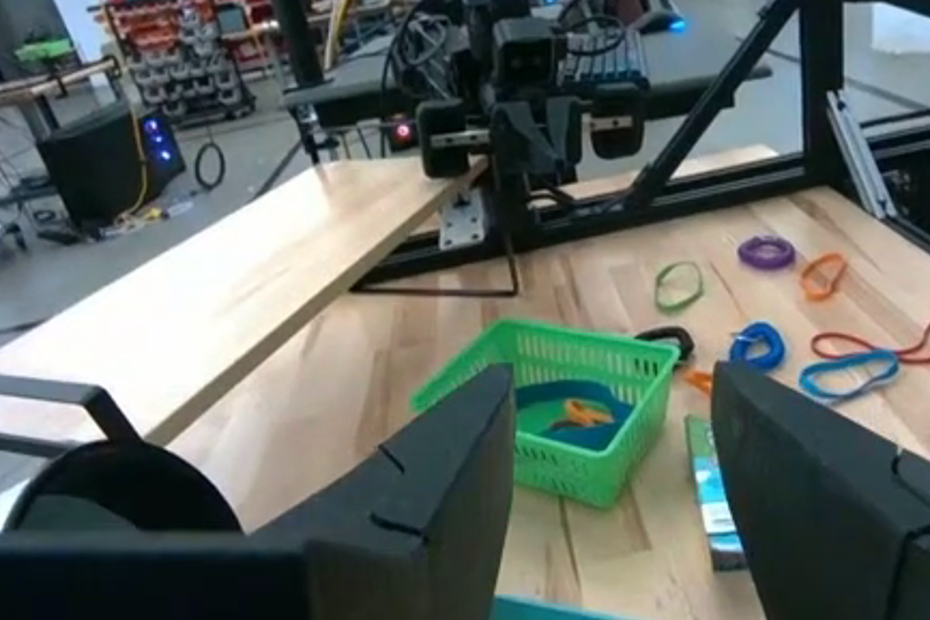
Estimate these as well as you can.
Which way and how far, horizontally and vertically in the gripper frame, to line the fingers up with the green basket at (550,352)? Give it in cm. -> left by 1.4cm, down by 18.1cm
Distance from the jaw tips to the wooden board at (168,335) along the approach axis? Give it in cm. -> ~27.6cm
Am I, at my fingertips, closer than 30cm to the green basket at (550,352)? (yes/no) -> no
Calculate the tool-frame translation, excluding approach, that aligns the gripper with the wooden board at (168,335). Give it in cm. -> left by 24.1cm, down by 12.4cm
